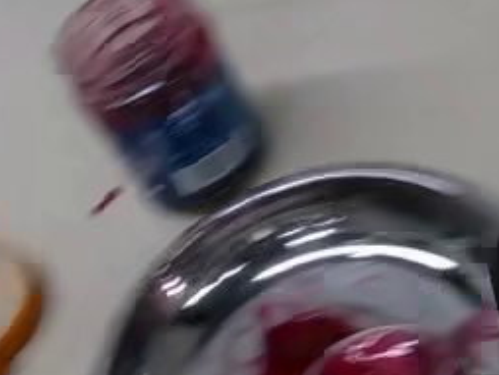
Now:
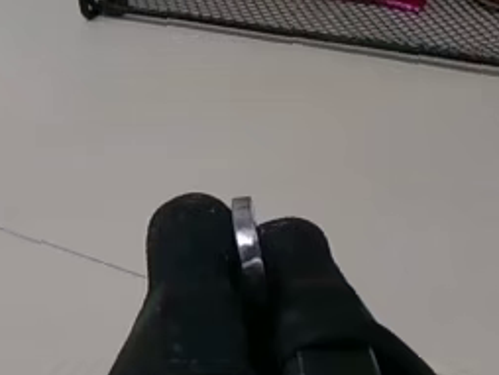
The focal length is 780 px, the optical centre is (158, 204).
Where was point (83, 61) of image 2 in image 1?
out of view
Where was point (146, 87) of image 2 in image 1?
out of view
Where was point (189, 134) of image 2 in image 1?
out of view
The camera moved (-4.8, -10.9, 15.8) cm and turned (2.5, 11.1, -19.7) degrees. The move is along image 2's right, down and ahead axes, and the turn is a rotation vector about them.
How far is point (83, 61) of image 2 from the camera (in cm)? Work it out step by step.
In image 1: out of view, so can't triangulate
Depth ≈ 36.4 cm
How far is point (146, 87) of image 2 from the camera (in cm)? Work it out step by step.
In image 1: out of view, so can't triangulate
Depth ≈ 34.2 cm
